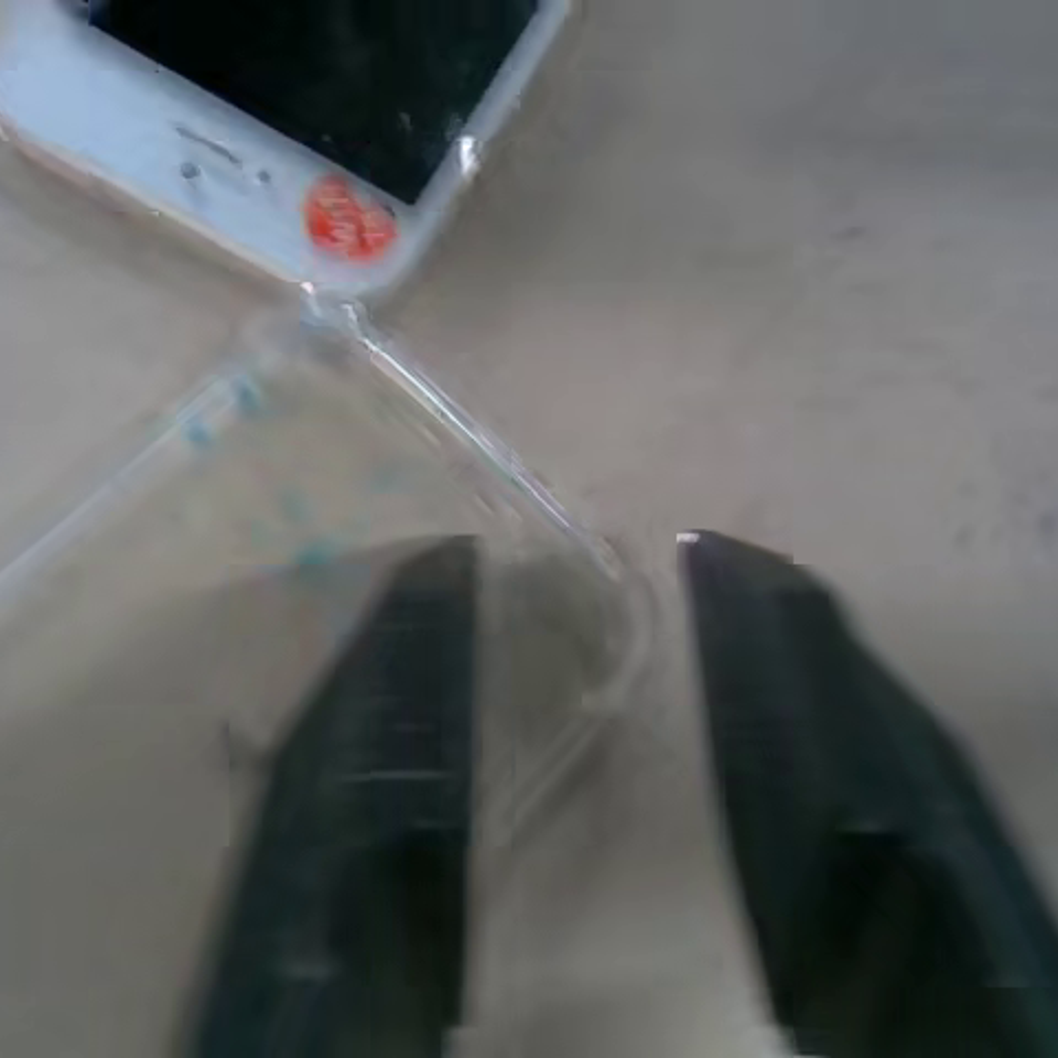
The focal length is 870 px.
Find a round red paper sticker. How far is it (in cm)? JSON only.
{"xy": [351, 230], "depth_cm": 10.8}
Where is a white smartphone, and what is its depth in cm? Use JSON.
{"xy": [314, 133], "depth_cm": 10.9}
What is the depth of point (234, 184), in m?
0.105
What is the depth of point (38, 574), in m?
0.096
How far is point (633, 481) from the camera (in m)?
0.112
